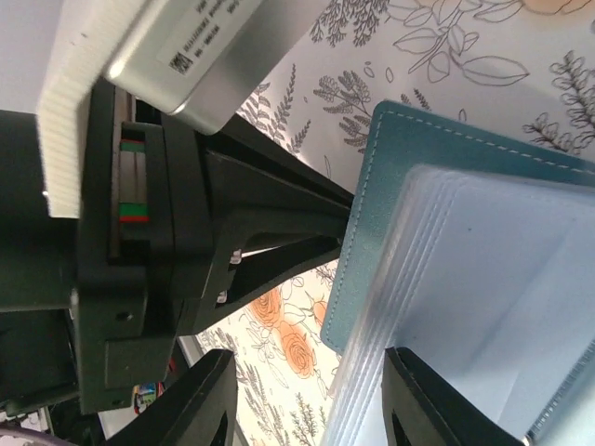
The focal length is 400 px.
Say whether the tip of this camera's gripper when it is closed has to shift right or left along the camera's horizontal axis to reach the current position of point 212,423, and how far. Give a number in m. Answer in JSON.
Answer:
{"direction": "left", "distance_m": 0.020}

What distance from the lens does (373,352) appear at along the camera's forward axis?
0.092 m

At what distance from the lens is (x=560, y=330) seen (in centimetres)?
9.5

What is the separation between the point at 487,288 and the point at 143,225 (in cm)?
7.7

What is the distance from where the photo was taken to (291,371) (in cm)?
23.2

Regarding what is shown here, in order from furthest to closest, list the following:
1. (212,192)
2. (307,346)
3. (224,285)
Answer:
1. (307,346)
2. (224,285)
3. (212,192)

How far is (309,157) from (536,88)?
0.102 meters

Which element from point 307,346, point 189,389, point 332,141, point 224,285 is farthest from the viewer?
point 307,346

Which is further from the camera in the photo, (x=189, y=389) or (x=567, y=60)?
(x=567, y=60)

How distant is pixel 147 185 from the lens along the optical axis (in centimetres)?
9.5

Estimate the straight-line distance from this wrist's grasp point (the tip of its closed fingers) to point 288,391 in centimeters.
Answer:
15.9

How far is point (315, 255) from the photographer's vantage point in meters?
0.155

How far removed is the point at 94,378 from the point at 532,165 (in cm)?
12.1

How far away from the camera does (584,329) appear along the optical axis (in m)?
0.094

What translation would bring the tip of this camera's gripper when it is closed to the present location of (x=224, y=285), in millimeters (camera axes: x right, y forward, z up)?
(-28, 35, 14)

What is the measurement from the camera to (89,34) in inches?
2.49

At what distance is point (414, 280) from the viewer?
0.278 feet

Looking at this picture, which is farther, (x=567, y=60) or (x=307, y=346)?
(x=307, y=346)

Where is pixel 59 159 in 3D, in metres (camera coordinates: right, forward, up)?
(-0.046, 0.078, 0.012)

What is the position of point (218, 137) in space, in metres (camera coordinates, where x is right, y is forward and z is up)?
(-0.025, 0.126, 0.027)

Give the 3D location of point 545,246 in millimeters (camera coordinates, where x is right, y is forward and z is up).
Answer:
(54, 85, -5)

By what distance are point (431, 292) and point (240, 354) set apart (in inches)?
8.70

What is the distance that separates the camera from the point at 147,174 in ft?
0.320

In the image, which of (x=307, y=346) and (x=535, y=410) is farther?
(x=307, y=346)

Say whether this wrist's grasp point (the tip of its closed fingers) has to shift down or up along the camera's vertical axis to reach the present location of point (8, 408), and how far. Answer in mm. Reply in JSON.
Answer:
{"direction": "down", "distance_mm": 103}

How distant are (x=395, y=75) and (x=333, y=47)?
3.6 cm

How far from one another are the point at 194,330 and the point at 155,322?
4.8cm
